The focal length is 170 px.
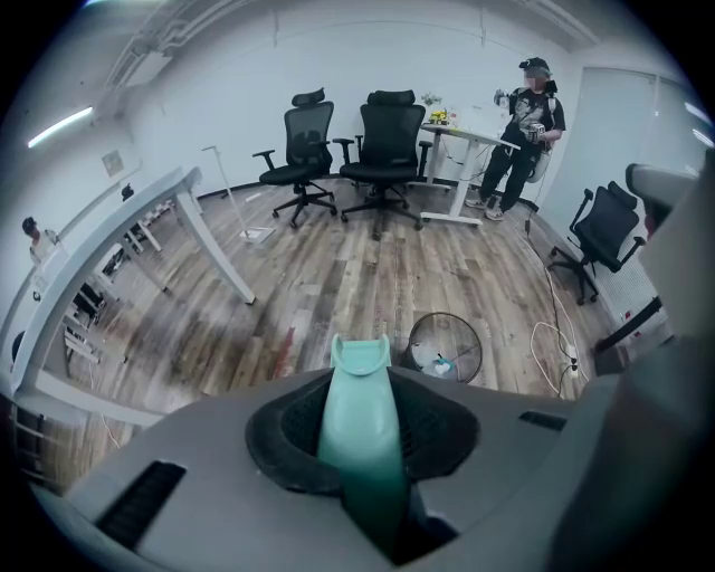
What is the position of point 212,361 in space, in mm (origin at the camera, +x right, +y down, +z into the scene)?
(-743, 395, 662)

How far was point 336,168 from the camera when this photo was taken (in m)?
2.16

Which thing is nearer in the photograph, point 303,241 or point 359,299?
point 359,299

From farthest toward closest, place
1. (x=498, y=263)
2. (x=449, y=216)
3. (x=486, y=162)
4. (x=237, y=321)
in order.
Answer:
(x=486, y=162) > (x=449, y=216) > (x=498, y=263) > (x=237, y=321)

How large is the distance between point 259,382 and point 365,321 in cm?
56.3

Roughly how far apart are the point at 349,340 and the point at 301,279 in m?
0.48

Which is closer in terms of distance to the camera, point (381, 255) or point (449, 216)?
point (381, 255)

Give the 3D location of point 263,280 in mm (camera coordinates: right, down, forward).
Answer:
(-605, -24, 995)

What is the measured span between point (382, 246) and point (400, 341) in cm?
68.0

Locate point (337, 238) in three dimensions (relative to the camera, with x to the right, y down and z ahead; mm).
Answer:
(-149, -350, 1241)

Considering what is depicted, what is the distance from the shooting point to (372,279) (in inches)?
37.91

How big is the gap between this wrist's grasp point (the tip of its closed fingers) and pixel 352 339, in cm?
66.3

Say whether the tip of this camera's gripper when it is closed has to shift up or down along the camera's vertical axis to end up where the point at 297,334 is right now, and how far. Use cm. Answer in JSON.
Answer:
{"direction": "down", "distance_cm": 18.7}

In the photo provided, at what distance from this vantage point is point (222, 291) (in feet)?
3.15

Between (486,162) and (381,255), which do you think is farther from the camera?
(486,162)

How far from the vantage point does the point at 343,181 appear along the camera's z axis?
7.011 feet

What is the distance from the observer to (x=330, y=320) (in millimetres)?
810

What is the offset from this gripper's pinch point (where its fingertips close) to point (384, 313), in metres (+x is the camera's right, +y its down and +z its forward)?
(0.127, 0.089, 0.713)

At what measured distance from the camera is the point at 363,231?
128.7cm

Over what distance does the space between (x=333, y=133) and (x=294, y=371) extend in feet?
8.66

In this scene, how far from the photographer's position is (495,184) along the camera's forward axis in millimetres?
1302

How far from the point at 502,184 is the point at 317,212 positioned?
8.920 feet

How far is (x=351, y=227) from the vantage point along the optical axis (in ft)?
4.37

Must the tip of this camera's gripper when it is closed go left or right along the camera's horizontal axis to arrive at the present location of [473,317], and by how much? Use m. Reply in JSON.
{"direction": "right", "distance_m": 0.598}

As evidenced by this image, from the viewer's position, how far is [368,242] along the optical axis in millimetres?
1189

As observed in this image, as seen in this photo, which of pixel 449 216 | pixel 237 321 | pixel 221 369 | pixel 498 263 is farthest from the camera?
pixel 449 216

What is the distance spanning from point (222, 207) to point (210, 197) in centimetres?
120.0
